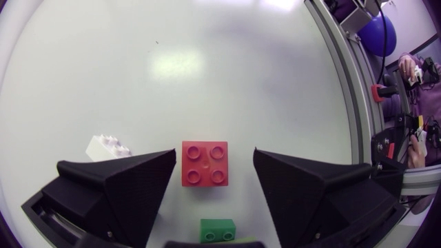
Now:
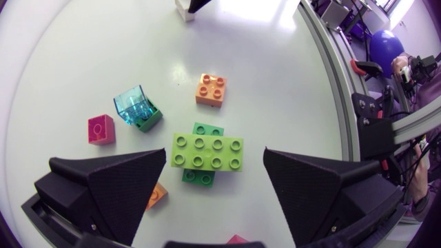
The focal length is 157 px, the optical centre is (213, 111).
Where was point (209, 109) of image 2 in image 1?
[213, 197]
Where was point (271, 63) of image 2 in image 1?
[287, 109]
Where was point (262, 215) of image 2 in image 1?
out of view
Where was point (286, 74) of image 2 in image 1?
[305, 121]
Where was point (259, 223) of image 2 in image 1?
out of view
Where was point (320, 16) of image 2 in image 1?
[337, 21]
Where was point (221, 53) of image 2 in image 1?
[218, 105]
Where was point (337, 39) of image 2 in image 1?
[358, 56]
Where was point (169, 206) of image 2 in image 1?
out of view
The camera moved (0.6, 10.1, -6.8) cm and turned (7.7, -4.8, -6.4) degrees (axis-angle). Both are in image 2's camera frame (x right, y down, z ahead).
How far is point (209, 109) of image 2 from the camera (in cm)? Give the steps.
Same point in image 1: (213, 197)
Lens distortion: too large to triangulate
Estimated depth ≈ 18.9 cm
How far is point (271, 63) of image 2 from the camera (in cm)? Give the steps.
Same point in image 1: (287, 109)
Lens distortion: too large to triangulate
Estimated depth ≈ 21.9 cm
